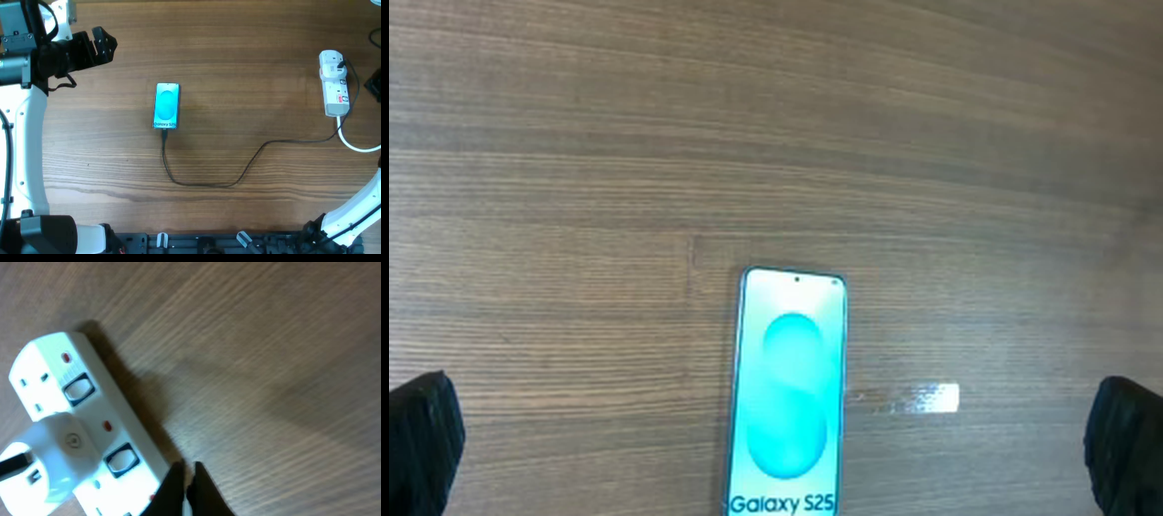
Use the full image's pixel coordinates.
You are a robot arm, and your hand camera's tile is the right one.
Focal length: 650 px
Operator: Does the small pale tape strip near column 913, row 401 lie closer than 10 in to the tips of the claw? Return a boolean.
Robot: false
